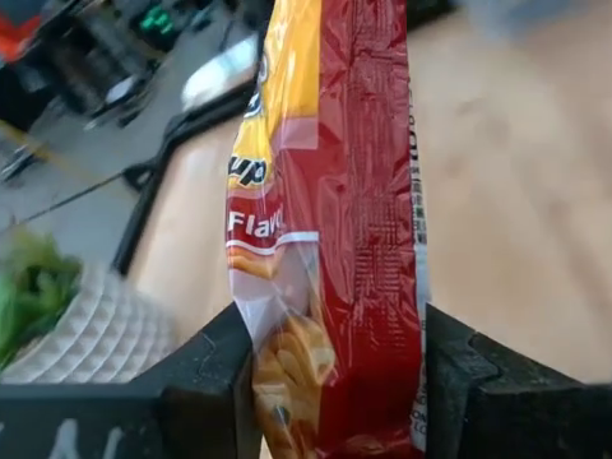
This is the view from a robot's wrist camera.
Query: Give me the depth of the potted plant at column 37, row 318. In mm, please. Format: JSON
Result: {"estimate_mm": 328}
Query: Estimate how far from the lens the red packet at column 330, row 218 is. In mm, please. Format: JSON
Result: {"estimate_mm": 71}
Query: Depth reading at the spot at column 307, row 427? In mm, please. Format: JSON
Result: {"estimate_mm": 70}
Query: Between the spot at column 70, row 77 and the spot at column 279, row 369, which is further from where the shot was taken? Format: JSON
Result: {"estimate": "spot at column 70, row 77"}
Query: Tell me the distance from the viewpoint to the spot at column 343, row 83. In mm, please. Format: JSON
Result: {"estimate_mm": 77}
